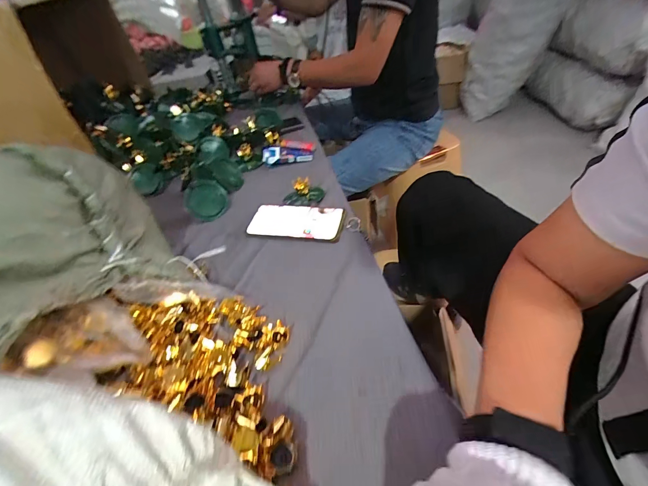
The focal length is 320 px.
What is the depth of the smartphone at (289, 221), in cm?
54.5
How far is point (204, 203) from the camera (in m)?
0.585
